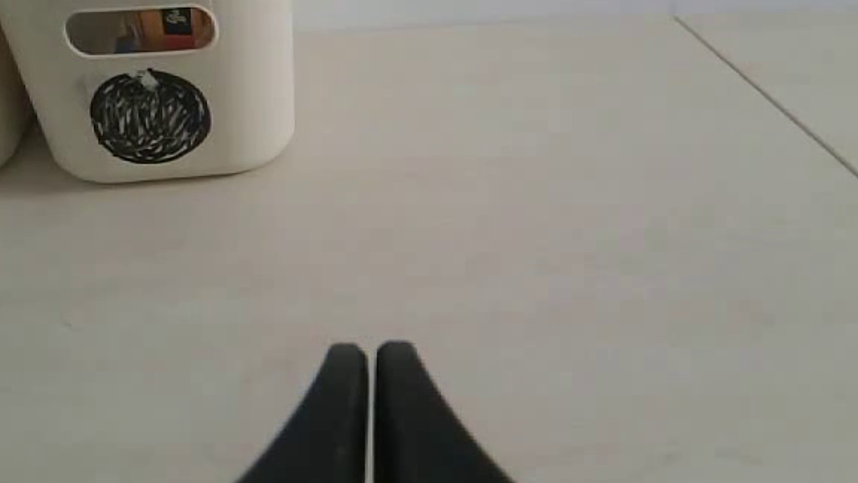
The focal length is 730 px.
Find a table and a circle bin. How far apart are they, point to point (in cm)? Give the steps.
Table: pixel (769, 93), depth ≈ 56.6 cm
Circle bin: pixel (255, 48), depth ≈ 43.2 cm
Offset across the image ≈ 37.1 cm
Depth offset = 56.6 − 43.2 = 13.4 cm
Straight-line distance = √(offset across the image² + depth offset²) = √(37.1² + 13.4²) = 39.4 cm
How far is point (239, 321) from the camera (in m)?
0.37
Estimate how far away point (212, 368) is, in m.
0.35
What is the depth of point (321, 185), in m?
0.47
